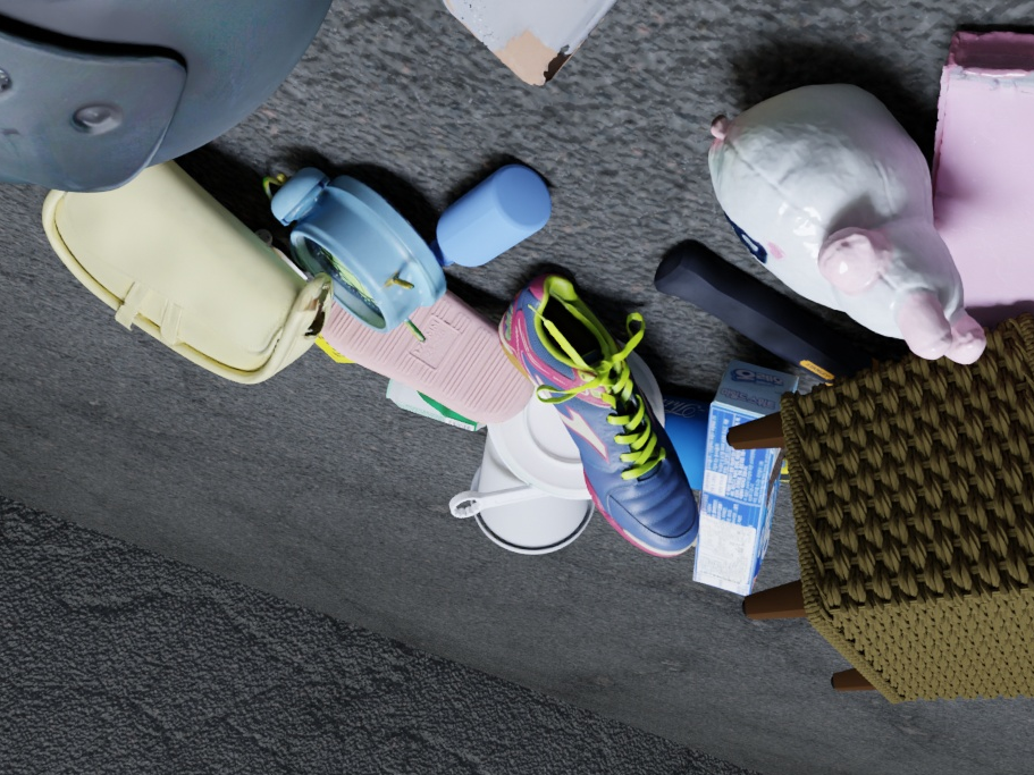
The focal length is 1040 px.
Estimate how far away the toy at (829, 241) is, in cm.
54.7
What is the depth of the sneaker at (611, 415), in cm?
80.5
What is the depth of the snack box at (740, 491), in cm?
84.8
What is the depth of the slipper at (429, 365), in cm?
88.1
